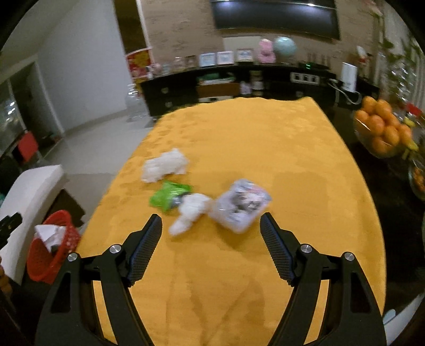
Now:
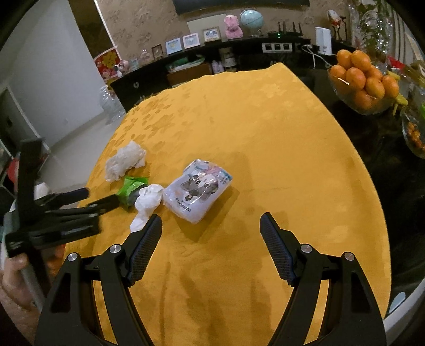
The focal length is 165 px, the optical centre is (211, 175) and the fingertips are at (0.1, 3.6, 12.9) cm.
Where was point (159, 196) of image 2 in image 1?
[205, 205]
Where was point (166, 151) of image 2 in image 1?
[206, 163]
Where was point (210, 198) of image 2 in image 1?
[254, 213]
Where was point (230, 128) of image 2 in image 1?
[266, 154]
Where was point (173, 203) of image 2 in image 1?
[222, 214]
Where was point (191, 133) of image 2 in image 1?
[229, 151]
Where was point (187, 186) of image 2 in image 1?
[233, 200]
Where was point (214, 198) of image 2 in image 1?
[256, 214]
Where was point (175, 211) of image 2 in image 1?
[221, 220]
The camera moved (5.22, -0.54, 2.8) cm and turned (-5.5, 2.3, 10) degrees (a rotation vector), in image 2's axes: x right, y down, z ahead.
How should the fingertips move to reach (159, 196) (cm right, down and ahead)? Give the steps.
Same point in image 1: (205, 205)
Lens distortion: small
With the camera's turn undone = (205, 205) rotated by (5.5, -2.3, -10) degrees = (202, 190)
Shift in x = 202 - 159 = 43 px
Pixels from centre = 202 - 211 = -9 px
Depth = (focal length * move right - pixels from centre * move ahead) / shift = (165 * 5.22 - (-9) * 2.8) / 43 = (861.3 - (-25.2)) / 43 = 886.5 / 43 = 20.6 cm
Right of the camera ~ -6.7 cm
Down from the camera ~ 2.7 cm
Offset = (right, down, depth) - fingertips = (-6.7, 2.7, 20.6) - (0.1, 3.6, 12.9) = (-6.8, -0.9, 7.7) cm
Between the fingers? no
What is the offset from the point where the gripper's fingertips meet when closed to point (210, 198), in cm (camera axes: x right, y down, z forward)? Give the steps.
Same point in image 1: (254, 213)
Lens distortion: small
With the camera's turn undone = (254, 213) rotated by (5.5, -2.3, -10) degrees = (251, 189)
Shift in x = 251 - 210 = 41 px
Pixels from centre = 251 - 211 = 40 px
Depth = (focal length * move right - pixels from centre * move ahead) / shift = (165 * 5.22 - 40 * 2.8) / 41 = (861.3 - 112) / 41 = 749.3 / 41 = 18.3 cm
Right of the camera = (x - centre x) * depth / focal length = (210 - 211) * 18.3 / 165 = -0.1 cm
Down from the camera = (y - centre y) * depth / focal length = (198 - 175) * 18.3 / 165 = 2.6 cm
Offset = (right, down, depth) - fingertips = (-0.1, 2.6, 18.3) - (0.1, 3.6, 12.9) = (-0.2, -1.0, 5.4) cm
Between the fingers? no
